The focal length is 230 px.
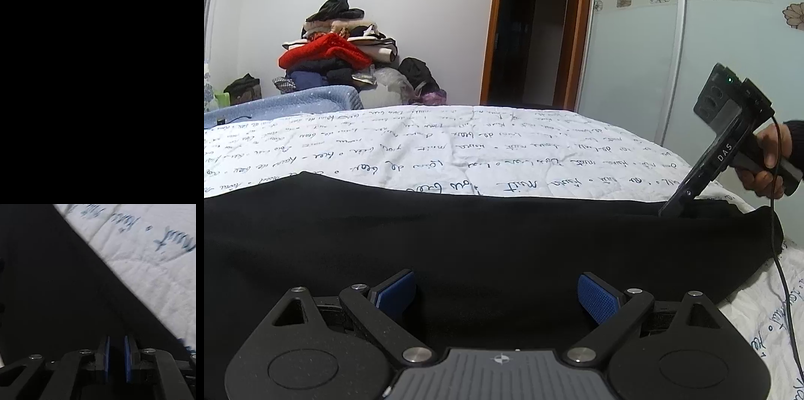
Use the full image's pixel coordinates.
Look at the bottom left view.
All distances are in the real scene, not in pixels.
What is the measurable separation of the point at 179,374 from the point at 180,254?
10.2 cm

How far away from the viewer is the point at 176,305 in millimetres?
142

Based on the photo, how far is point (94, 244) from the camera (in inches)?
8.51

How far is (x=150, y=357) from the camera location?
96 mm

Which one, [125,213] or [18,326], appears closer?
[125,213]

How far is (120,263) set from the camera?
18.6 centimetres

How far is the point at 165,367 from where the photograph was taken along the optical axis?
0.08m

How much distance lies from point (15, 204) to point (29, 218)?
0.12 meters

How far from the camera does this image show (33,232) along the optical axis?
0.31 m

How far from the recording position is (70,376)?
7.7cm

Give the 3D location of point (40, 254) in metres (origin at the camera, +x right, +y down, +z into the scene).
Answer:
(-0.073, -0.059, 0.275)

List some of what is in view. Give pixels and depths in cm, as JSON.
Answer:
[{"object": "pants", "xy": [47, 278], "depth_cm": 24.8}]

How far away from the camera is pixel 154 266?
6.43 inches

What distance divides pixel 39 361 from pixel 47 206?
11.46 inches

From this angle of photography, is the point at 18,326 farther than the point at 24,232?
No

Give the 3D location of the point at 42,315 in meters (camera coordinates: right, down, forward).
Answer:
(-0.057, 0.014, 0.226)

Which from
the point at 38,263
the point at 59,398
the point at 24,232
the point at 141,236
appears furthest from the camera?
the point at 24,232

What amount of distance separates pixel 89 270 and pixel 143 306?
0.07 metres
